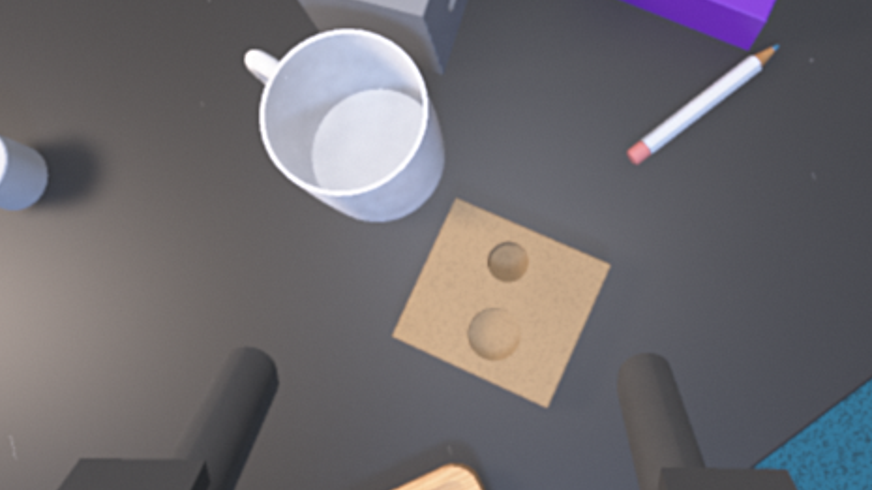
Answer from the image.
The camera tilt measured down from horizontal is 77°.
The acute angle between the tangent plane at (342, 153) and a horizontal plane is 0°.
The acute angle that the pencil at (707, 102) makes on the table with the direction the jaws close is 38°.
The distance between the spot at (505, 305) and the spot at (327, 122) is 0.151 m.
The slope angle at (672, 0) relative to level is 90°.
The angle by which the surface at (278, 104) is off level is 90°.
